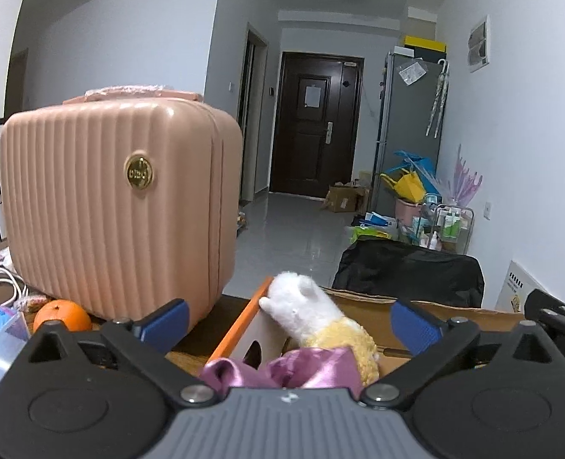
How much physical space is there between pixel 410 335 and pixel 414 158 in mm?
2429

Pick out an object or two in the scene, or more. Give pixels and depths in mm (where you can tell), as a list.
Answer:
- open cardboard box [371,313]: 315 mm
- plush toy [308,305]: 262 mm
- pink ribbed suitcase [115,211]: 253 mm
- purple satin cloth [276,372]

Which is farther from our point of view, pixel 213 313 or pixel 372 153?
pixel 372 153

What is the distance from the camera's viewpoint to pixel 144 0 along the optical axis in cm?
217.1

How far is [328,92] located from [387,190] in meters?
2.240

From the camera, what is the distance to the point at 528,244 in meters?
0.999

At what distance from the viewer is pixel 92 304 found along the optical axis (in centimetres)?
29.6

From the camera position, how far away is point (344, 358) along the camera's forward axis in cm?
12.0

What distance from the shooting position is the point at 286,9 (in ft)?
11.974

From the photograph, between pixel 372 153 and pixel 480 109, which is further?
pixel 372 153

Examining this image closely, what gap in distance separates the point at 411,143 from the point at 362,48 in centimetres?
223.7

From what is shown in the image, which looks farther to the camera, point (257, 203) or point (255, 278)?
point (257, 203)

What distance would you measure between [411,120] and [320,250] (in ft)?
4.638

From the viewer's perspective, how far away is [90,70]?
8.080 ft

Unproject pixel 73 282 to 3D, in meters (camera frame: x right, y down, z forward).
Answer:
(-0.233, 0.060, 0.293)

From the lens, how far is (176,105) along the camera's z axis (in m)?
0.232

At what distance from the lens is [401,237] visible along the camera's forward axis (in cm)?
232.6

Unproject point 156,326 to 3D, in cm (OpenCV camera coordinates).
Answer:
(-4.7, 3.6, 10.8)
